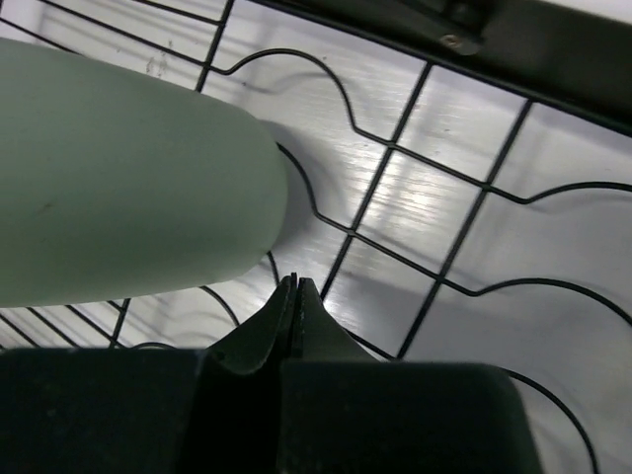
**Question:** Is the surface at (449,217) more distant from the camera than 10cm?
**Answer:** yes

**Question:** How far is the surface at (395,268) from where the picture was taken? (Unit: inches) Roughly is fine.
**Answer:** about 7in

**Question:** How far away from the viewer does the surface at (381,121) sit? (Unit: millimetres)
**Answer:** about 165mm

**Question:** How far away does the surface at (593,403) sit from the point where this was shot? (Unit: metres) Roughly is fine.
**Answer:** about 0.14m

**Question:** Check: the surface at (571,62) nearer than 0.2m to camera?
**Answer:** yes

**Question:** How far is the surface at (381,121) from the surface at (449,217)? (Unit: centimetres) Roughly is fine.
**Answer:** about 5cm

